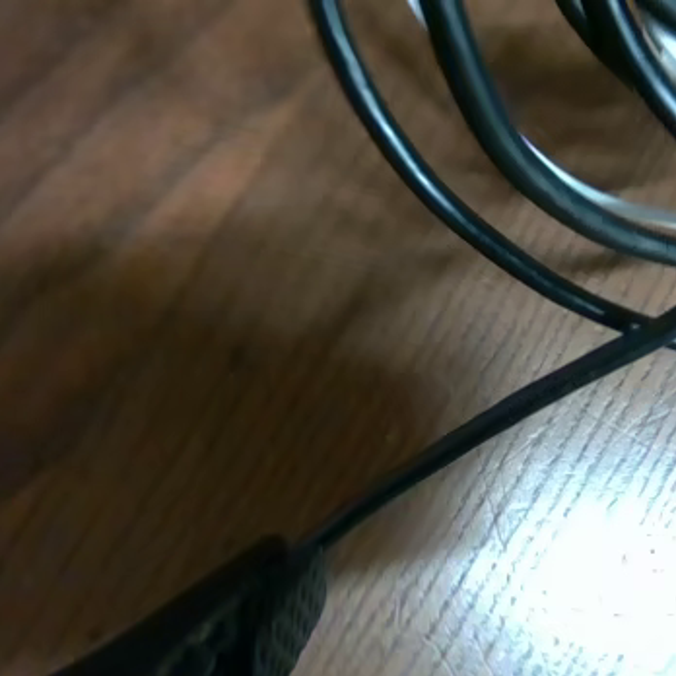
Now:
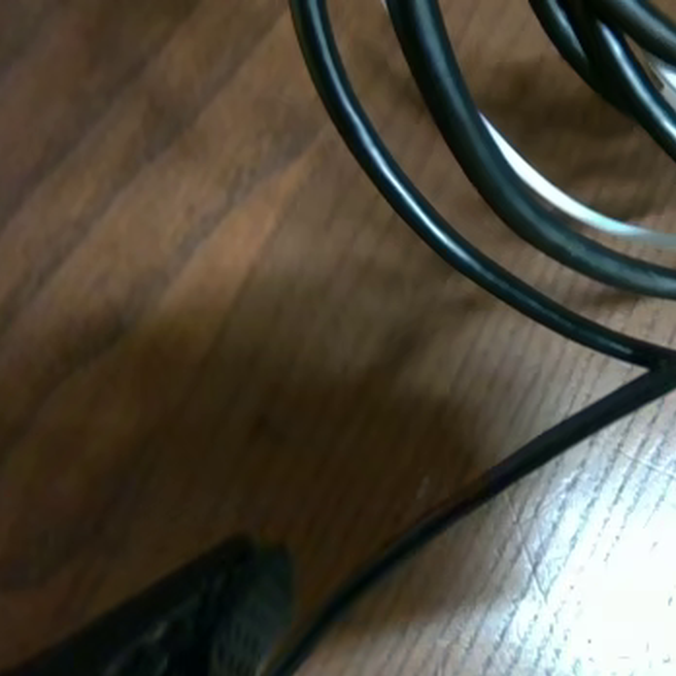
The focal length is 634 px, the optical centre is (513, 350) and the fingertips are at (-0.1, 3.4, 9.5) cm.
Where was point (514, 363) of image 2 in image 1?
[489, 319]
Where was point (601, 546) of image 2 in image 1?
[562, 501]
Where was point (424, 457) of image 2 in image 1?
[395, 403]
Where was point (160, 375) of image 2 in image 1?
[136, 299]
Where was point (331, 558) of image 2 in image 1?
[297, 495]
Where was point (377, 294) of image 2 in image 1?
[358, 240]
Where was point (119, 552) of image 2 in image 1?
[84, 474]
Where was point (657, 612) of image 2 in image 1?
[611, 570]
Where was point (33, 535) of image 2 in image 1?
out of view
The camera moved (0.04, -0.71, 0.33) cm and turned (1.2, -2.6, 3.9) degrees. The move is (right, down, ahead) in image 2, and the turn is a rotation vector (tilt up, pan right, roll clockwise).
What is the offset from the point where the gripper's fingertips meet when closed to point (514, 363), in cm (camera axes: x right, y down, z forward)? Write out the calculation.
Match in image 1: (489, 319)
Lens distortion: small
With the camera's turn undone = (489, 319) rotated by (-1.2, 2.6, -3.9) degrees = (516, 333)
Parallax in y = 333 - 363 = -30 px
Pixels from centre = 333 - 350 = -17 px
Depth = (focal length * move down - pixels from centre * move ahead) / parallax = (634 * (-0.71) - (-17) * 0.33) / (-30) = (-450.14 - (-5.61)) / (-30) = -444.53 / (-30) = 14.8 cm
Right of the camera = (x - centre x) * depth / focal length = (514 - 513) * 14.8 / 634 = 0.0 cm
Down from the camera = (y - centre y) * depth / focal length = (363 - 350) * 14.8 / 634 = 0.3 cm
Offset = (right, down, depth) - fingertips = (0.0, 0.3, 14.8) - (-0.1, 3.4, 9.5) = (0.1, -3.1, 5.3) cm
Between the fingers? no
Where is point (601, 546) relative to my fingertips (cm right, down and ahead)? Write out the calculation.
Match in image 1: (562, 501)
Lens distortion: small
With the camera's turn undone = (562, 501) rotated by (-1.2, 2.6, -3.9) degrees = (602, 511)
Parallax in y = 511 - 546 = -35 px
Pixels from centre = 511 - 350 = 161 px
Depth = (focal length * move down - pixels from centre * move ahead) / parallax = (634 * (-0.71) - 161 * 0.33) / (-35) = (-450.14 - 53.13) / (-35) = -503.27 / (-35) = 14.4 cm
Right of the camera = (x - centre x) * depth / focal length = (601 - 513) * 14.4 / 634 = 2.0 cm
Down from the camera = (y - centre y) * depth / focal length = (546 - 350) * 14.4 / 634 = 4.5 cm
Offset = (right, down, depth) - fingertips = (2.0, 4.5, 14.4) - (-0.1, 3.4, 9.5) = (2.1, 1.1, 4.9) cm
Between the fingers? no
